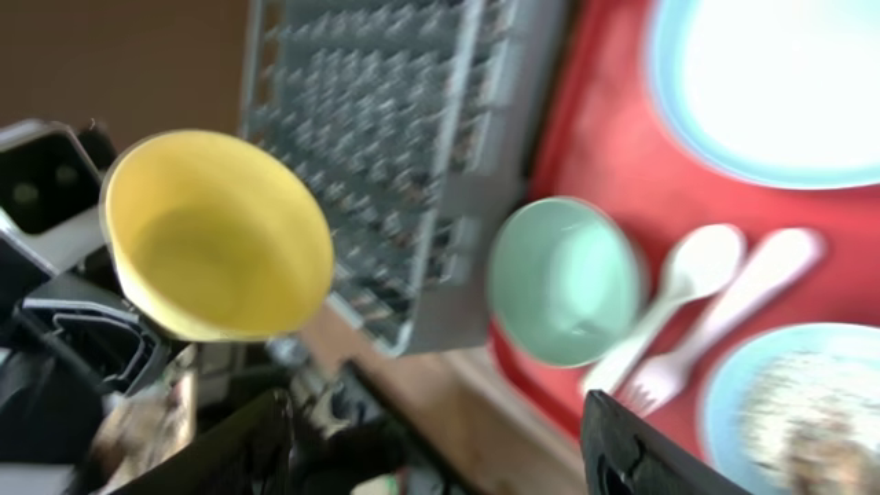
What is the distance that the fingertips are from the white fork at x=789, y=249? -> 25 centimeters
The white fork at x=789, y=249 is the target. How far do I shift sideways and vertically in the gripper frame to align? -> 19 centimeters right; 3 centimeters down
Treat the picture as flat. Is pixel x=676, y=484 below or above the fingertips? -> Below
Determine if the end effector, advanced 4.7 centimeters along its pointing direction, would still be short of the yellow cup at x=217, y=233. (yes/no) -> Yes
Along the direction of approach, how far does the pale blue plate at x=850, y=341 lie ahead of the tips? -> 10 centimeters
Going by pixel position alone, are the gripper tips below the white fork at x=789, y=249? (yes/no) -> Yes
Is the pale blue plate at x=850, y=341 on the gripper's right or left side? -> Right
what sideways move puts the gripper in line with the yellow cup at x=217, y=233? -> 9 centimeters left
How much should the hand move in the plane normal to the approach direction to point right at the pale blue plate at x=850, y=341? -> 20 centimeters right; 6 centimeters down
